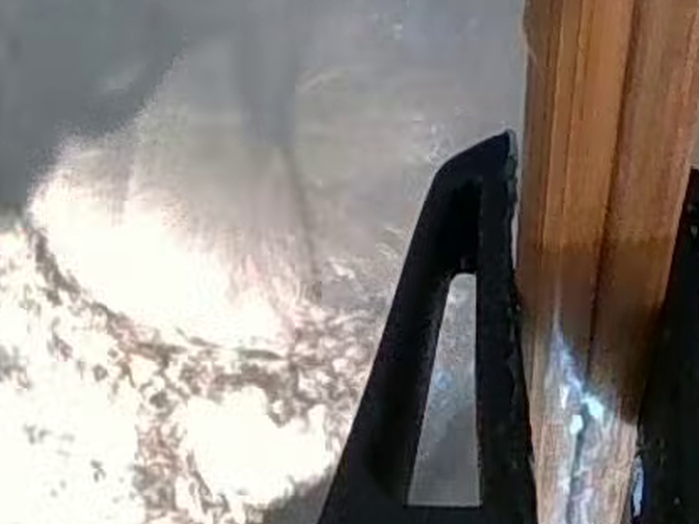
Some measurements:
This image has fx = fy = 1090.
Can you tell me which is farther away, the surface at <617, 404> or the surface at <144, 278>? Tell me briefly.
The surface at <144, 278>, it's more distant.
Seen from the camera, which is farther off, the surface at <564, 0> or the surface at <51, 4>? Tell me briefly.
The surface at <51, 4> lies farther out.
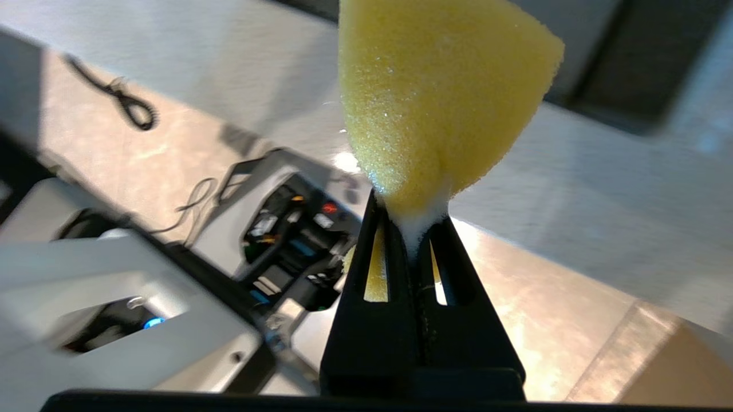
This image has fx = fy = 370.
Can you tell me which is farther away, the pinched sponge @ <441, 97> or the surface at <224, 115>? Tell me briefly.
The surface at <224, 115>, it's more distant.
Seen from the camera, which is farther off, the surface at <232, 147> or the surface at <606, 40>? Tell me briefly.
The surface at <232, 147> lies farther out.
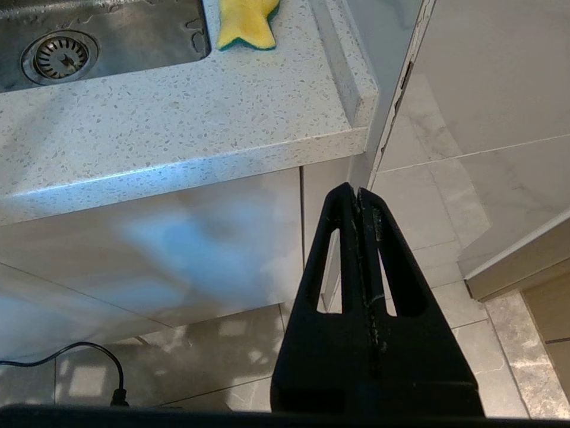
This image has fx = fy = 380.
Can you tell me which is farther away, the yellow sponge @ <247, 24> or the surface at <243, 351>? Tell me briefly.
The surface at <243, 351>, it's more distant.
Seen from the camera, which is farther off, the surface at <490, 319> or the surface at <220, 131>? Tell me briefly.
The surface at <490, 319> lies farther out.
